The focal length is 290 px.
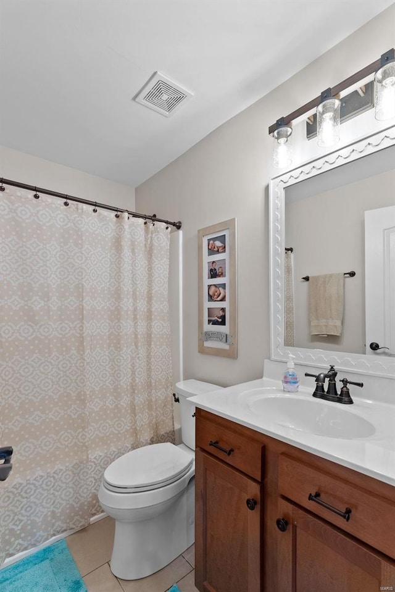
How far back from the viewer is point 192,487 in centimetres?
162

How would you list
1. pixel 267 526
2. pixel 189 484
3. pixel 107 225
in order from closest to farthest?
1. pixel 267 526
2. pixel 189 484
3. pixel 107 225

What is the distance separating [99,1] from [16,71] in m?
0.61

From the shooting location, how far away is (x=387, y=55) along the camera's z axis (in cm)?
104

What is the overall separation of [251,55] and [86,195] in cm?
166

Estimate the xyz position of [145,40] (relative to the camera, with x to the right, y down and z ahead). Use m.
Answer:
(-0.23, -1.14, 1.30)

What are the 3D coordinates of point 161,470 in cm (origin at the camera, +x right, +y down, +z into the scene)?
(-18, 88, 147)

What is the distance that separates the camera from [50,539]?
5.32 ft

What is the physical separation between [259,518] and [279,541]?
0.08 m

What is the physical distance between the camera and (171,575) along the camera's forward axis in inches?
55.1

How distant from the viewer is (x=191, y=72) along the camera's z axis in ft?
4.84

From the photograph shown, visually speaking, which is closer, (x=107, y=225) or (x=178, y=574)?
(x=178, y=574)

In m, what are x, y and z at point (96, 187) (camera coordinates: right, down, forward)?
(-0.89, -0.95, 2.56)

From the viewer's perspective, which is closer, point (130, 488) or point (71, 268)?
point (130, 488)

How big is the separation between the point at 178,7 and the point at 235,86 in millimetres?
486

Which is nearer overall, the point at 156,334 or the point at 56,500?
the point at 56,500

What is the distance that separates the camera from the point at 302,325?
1.43m

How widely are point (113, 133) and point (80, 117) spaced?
8.9 inches

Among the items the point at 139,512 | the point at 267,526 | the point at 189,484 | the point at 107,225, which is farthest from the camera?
the point at 107,225

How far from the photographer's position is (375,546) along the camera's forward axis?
0.69 m

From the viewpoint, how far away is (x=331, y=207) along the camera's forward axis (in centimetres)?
134

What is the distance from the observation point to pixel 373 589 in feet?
2.28

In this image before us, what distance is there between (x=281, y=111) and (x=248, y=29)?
39cm
